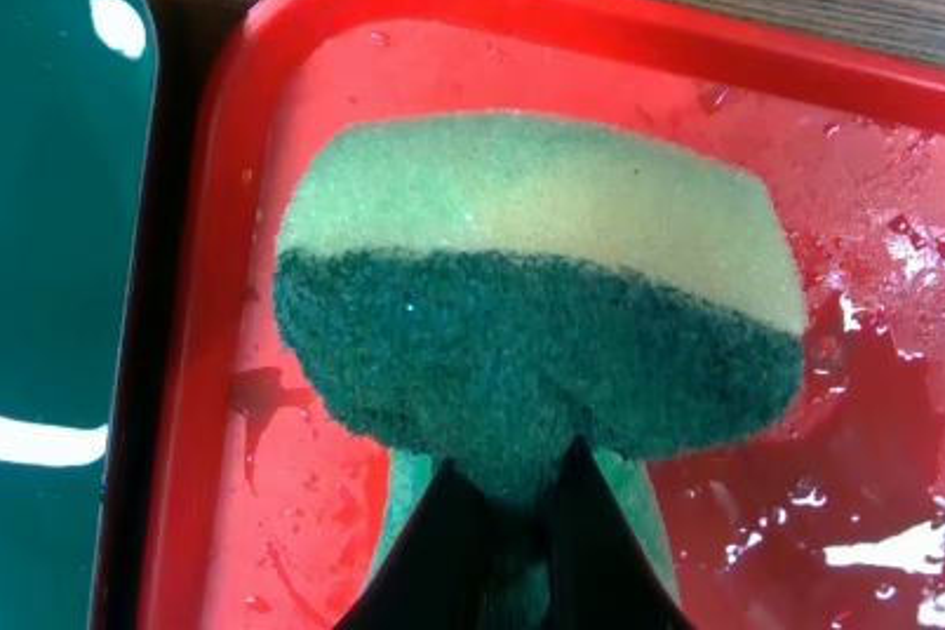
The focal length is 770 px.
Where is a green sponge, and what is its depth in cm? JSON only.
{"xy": [539, 292], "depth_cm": 8.2}
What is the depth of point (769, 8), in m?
0.195
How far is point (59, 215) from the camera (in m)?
0.183
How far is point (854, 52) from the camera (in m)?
0.183
